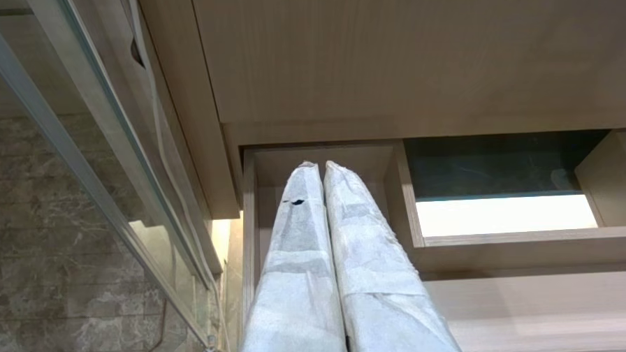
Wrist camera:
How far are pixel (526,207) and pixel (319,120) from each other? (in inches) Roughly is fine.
19

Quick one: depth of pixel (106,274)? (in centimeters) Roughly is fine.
99

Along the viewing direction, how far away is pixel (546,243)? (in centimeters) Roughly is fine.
72

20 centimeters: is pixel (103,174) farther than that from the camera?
Yes

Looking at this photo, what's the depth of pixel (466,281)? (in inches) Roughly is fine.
31

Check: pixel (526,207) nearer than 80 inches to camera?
Yes

